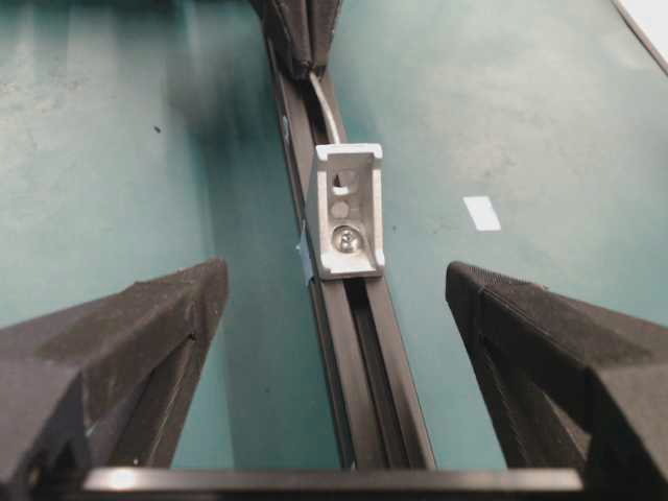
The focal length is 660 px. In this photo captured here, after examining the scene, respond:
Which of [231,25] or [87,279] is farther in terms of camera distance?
[231,25]

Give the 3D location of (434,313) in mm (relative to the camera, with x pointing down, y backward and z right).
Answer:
(23, -230, 39)

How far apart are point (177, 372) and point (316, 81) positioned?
0.134 meters

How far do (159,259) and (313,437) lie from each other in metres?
0.083

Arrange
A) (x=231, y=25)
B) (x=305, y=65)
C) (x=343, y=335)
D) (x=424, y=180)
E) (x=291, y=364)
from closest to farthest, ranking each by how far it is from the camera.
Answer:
(x=343, y=335)
(x=291, y=364)
(x=305, y=65)
(x=424, y=180)
(x=231, y=25)

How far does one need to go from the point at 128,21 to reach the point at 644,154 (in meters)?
0.247

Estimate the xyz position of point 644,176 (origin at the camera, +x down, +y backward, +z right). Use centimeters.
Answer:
(-3.0, -28.9, 14.0)

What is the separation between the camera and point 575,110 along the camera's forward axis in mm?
314

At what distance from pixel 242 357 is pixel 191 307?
0.073m

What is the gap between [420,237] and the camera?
0.252 meters

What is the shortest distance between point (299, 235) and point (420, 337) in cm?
5.3

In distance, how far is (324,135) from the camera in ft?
0.753

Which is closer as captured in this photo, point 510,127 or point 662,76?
point 510,127

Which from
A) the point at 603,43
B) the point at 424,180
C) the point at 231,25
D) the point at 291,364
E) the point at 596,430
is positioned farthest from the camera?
the point at 603,43

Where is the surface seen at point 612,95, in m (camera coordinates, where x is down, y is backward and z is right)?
(-0.074, -0.325, 0.142)

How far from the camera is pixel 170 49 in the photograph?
1.005 feet

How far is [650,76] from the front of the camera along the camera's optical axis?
1.113ft

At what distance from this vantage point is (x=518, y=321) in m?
0.115

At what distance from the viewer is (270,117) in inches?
11.22

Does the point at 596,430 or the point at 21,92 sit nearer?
the point at 596,430

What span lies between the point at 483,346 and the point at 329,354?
0.053 metres

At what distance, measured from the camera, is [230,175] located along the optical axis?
10.24 inches

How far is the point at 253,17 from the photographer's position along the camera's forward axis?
331mm
